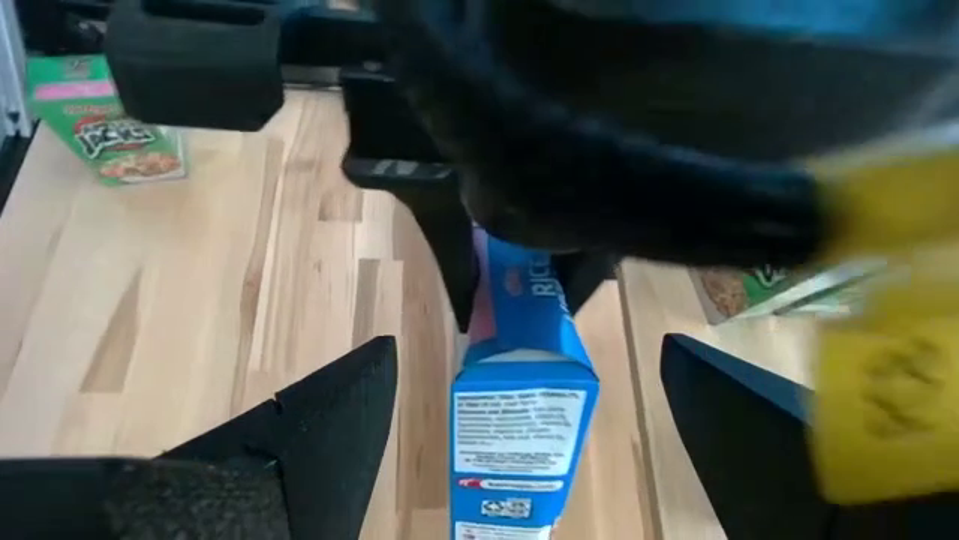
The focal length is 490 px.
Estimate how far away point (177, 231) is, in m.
0.46
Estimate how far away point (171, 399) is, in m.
0.41
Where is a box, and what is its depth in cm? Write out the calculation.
Location: (525, 392)
Edge pixels: (454, 382), (595, 403)
Apparent size = sqrt((595 - 454)**2 + (403 - 382)**2) = 143 px
Actual size ~ 4.1 cm
Distance = focal length * actual size / apparent size = 490 * 4.1 / 143 = 14.0 cm
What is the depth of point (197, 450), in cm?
6.0
